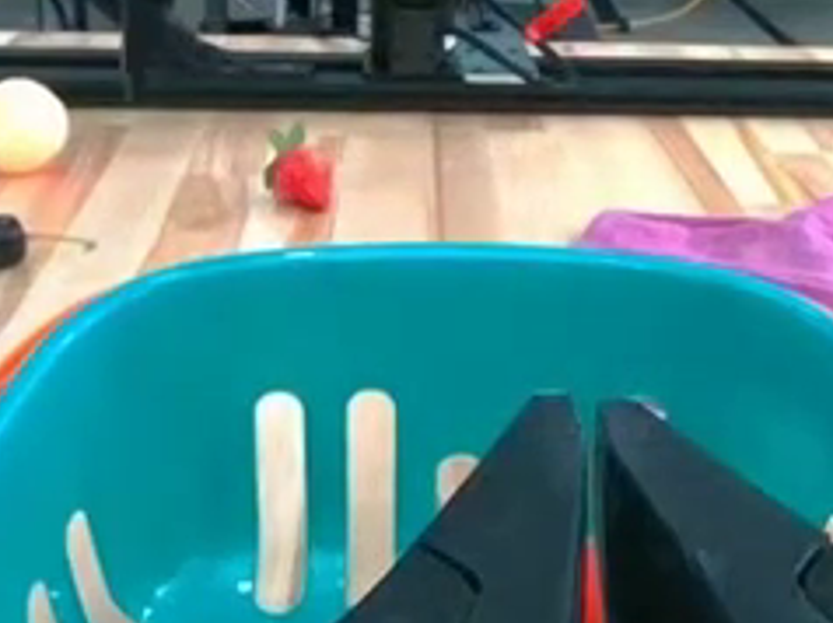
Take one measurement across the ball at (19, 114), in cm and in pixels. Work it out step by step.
True span: about 5.2 cm
Edges: (19, 78), (19, 173)
Span in the image = 173 - 78 = 95 px
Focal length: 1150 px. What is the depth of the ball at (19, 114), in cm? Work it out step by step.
Distance = focal length * true span / span in the image = 1150 * 5.2 / 95 = 62.9 cm
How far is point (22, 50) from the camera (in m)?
0.80
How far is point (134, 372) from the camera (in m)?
0.31
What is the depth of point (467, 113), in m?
0.76
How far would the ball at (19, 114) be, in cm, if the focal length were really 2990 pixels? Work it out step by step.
Distance = focal length * true span / span in the image = 2990 * 5.2 / 95 = 163.7 cm
